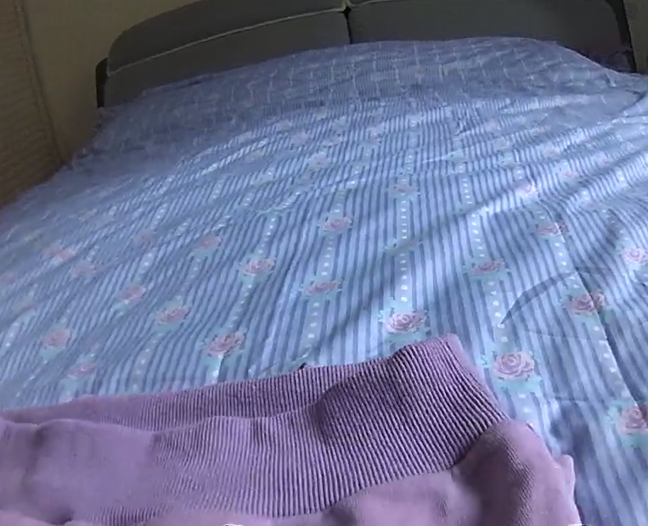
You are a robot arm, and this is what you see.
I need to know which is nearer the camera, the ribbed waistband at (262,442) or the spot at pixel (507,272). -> ribbed waistband at (262,442)
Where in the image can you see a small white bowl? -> Not in the image
